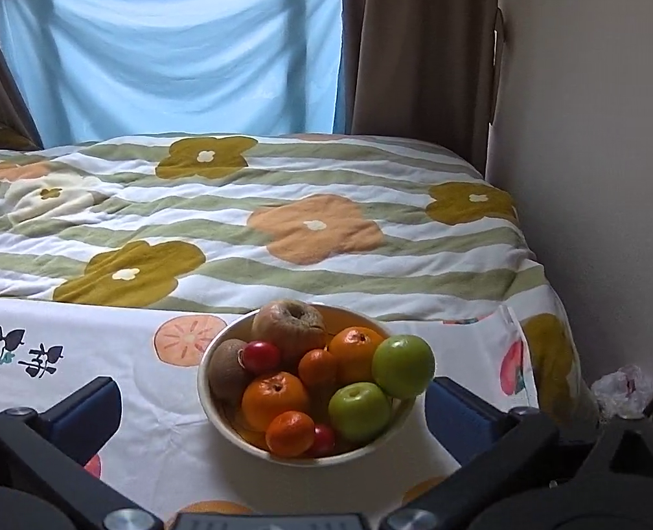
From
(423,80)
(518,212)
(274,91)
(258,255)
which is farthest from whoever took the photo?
(274,91)

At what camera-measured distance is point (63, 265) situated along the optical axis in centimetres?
91.2

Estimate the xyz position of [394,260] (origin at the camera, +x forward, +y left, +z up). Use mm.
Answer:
(963, -136, 9)

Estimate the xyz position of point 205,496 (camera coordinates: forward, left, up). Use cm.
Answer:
(35.3, 9.5, -19.0)

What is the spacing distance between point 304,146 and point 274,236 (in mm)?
448

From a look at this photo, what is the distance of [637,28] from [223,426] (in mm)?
996

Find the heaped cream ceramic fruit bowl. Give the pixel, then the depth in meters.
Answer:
(228, 417), 0.404 meters

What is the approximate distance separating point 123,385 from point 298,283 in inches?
18.76

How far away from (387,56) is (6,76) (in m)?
1.387

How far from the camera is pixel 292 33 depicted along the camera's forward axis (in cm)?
154.1

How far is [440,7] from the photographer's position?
1.360 metres

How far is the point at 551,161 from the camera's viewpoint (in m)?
1.154

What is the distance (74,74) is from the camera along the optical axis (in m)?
1.514

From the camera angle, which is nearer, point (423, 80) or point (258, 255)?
point (258, 255)

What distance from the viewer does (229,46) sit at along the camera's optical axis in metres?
1.542

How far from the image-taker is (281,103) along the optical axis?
66.11 inches

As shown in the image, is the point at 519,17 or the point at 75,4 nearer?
the point at 519,17

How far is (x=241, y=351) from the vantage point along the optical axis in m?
0.421

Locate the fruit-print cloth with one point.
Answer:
(147, 386)
